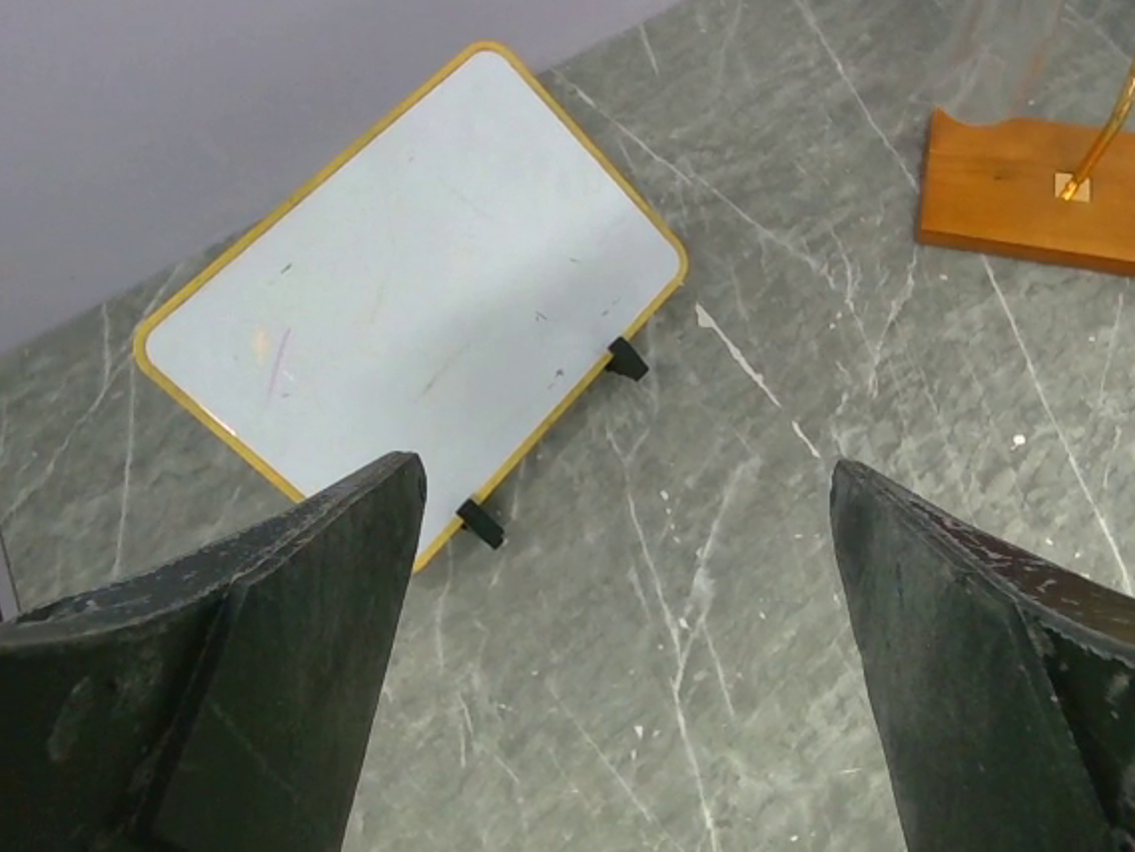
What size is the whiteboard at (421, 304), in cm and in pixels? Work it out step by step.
Actual span ≈ 29.6 cm
Opposite edges: (258, 468), (586, 141)
Span in the image = sqrt((586 - 258)^2 + (468 - 141)^2) = 463 px
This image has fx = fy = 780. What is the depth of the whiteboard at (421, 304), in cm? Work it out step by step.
Distance = focal length * actual span / span in the image = 780 * 29.6 / 463 = 49.9 cm
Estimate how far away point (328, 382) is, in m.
0.466
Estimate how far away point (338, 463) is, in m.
0.466
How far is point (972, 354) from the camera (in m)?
0.544
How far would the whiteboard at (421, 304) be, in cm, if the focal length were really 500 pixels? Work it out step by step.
Distance = focal length * actual span / span in the image = 500 * 29.6 / 463 = 32.0 cm
